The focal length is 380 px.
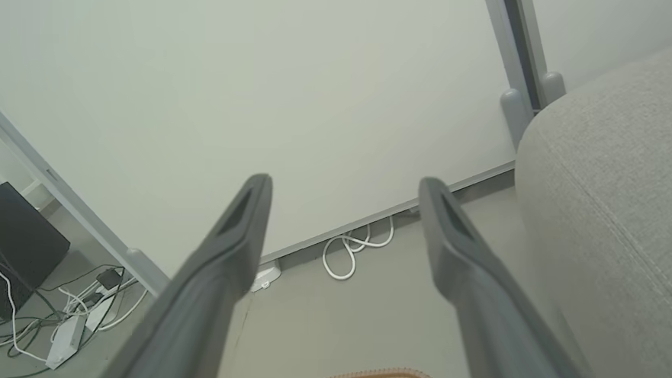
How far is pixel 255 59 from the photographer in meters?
0.677

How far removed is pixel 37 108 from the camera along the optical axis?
2.443ft

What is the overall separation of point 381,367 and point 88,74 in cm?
76.5

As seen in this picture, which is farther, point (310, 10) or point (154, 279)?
point (154, 279)

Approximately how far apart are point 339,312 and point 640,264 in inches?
24.47

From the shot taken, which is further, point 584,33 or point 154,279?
point 154,279

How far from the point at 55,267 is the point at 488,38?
219.8cm

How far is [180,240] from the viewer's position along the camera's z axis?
93.0 centimetres

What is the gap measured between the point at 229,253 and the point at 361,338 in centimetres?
70.2

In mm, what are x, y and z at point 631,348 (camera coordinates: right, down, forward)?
(204, 111, 249)

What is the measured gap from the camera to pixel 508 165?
79.5 centimetres

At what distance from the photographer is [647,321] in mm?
233

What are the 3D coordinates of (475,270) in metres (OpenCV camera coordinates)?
(0.029, 0.017, 0.076)

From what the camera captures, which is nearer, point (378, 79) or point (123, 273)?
point (378, 79)

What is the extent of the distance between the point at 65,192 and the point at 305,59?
0.635m

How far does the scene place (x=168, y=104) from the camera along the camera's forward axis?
0.732m

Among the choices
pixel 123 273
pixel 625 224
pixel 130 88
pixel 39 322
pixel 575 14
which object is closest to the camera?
pixel 625 224

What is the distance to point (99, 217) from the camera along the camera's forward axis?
35.36 inches

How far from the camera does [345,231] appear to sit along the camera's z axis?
898mm

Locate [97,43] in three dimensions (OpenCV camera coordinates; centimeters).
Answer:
(-43.8, -26.6, 67.0)

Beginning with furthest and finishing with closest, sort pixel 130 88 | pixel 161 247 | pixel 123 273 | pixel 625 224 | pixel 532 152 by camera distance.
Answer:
pixel 123 273 → pixel 161 247 → pixel 130 88 → pixel 532 152 → pixel 625 224

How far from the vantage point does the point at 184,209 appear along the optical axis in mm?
878

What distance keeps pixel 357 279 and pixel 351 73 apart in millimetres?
450
